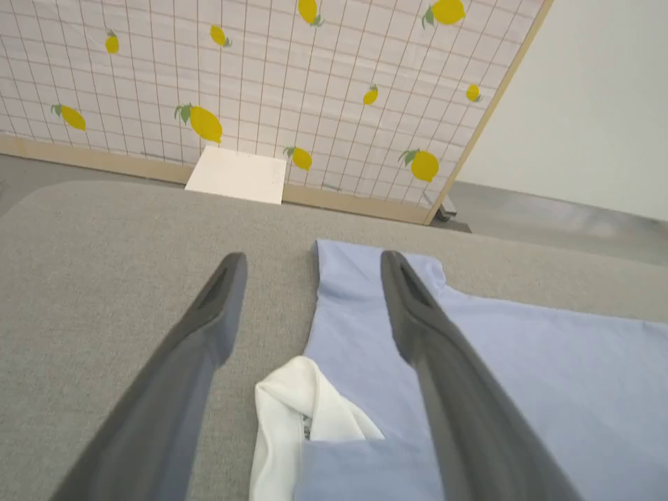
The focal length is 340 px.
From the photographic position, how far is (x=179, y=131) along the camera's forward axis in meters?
0.840

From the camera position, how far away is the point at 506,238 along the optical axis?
1144mm

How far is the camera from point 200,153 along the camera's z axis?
0.888 metres

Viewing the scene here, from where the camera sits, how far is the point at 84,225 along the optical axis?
1.139ft

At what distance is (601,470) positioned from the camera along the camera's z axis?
11.49 inches

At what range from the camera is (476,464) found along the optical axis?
0.064 meters

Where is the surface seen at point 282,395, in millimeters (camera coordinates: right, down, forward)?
(-39, 110, 258)

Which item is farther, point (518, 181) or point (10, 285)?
point (518, 181)

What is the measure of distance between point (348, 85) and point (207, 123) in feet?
1.203

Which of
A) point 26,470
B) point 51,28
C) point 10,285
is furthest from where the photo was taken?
point 51,28

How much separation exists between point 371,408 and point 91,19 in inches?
35.57

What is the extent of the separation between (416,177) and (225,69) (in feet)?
1.886

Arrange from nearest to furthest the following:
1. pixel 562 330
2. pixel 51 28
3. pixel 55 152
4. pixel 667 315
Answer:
1. pixel 562 330
2. pixel 667 315
3. pixel 51 28
4. pixel 55 152

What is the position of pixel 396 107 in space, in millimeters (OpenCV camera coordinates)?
(152, -351, 833)

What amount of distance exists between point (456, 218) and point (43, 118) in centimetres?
124.4

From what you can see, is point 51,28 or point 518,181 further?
point 518,181

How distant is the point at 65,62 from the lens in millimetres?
697

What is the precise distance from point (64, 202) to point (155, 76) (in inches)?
20.28

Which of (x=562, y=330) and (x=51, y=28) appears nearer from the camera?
(x=562, y=330)

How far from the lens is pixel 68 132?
81.9 cm

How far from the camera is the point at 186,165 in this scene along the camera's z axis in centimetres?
91.2

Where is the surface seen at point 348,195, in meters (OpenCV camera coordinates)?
(0.042, -0.167, 1.013)

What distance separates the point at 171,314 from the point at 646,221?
73.28 inches
